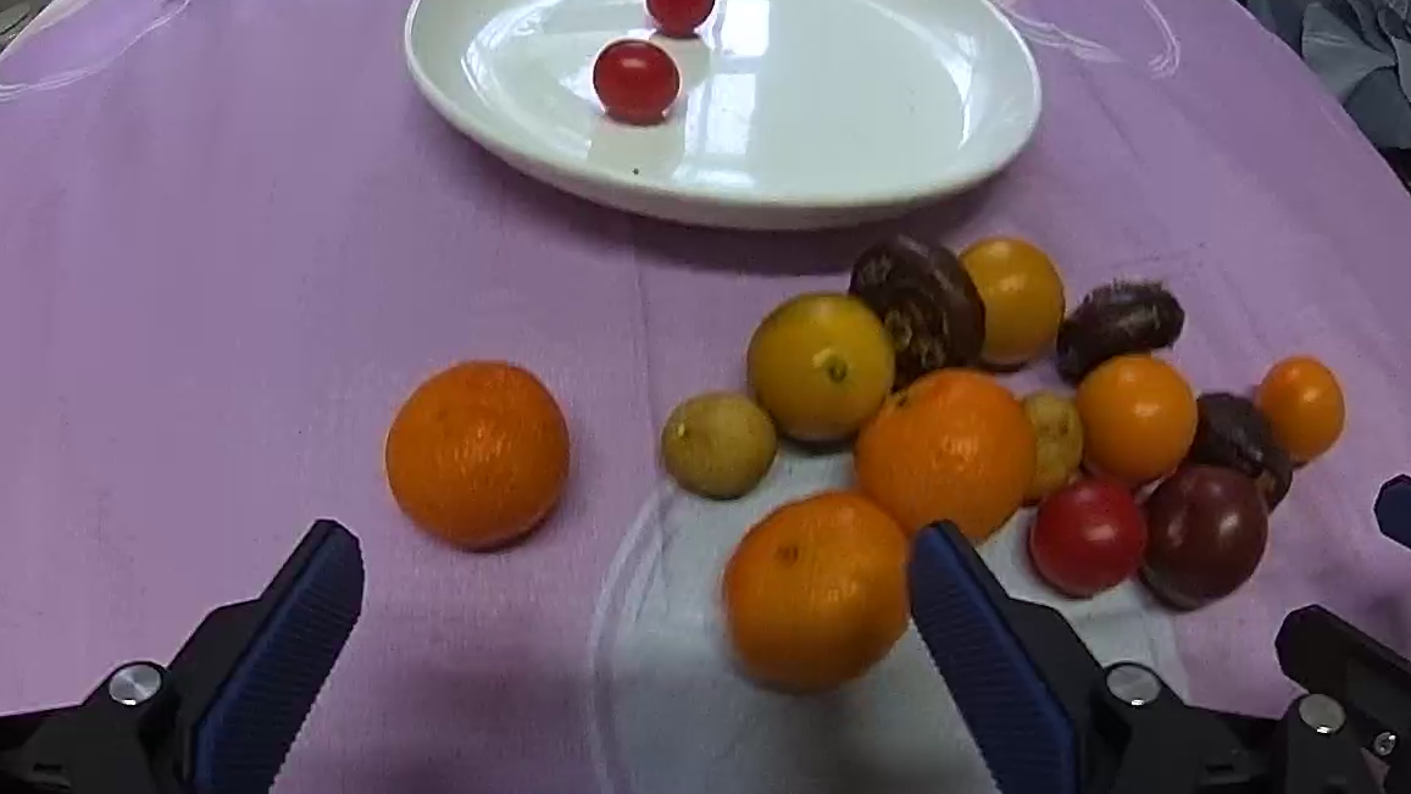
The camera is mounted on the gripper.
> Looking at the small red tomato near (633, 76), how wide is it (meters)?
0.03 m
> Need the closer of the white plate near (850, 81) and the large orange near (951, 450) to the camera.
The large orange
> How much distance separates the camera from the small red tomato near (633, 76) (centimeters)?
25 cm
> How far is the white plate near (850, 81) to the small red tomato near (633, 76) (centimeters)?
10 cm
